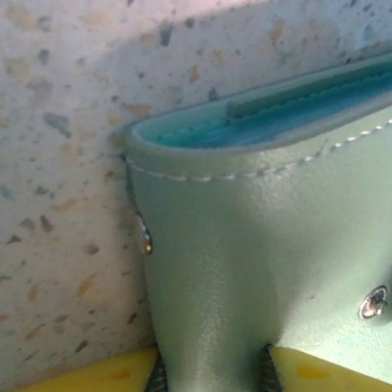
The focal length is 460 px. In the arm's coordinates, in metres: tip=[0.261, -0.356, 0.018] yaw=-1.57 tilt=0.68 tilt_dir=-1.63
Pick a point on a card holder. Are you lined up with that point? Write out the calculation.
Card holder: at (301, 227)
Going straight down, the gripper lands at: (212, 370)
Offset right in the image ≈ 0.009 m
Offset up in the image ≈ 0.036 m
Image right, in the arm's axes = (cos(yaw), sin(yaw)) = (cos(-1.57), sin(-1.57)) = (0.001, -1.000)
Image up, in the arm's axes = (-sin(yaw), cos(yaw)) = (1.000, 0.001)
Move = offset right × image right + offset up × image up = 0.009 × (0.001, -1.000) + 0.036 × (1.000, 0.001) = (0.036, -0.009) m
Target = tip + move = (0.261, -0.356) + (0.036, -0.009) = (0.297, -0.365) m
Distance to move = √(0.036² + (-0.009)²) = 0.037 m
Lined up (within 0.02 m)? 0.037 ≥ 0.02, so no
